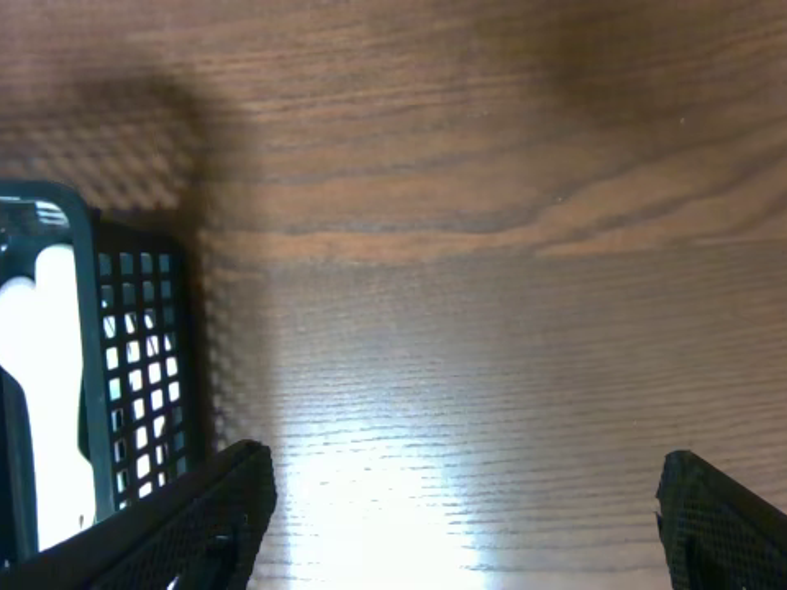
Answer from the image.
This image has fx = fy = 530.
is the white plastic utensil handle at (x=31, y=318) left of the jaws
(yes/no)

yes

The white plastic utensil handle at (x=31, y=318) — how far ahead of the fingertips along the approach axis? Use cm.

Roughly 16 centimetres.

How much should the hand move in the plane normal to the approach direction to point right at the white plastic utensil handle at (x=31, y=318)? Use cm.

Left 22 centimetres; down 5 centimetres.

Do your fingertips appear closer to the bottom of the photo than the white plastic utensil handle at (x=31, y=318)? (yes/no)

Yes.

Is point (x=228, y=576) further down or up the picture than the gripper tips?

Down.

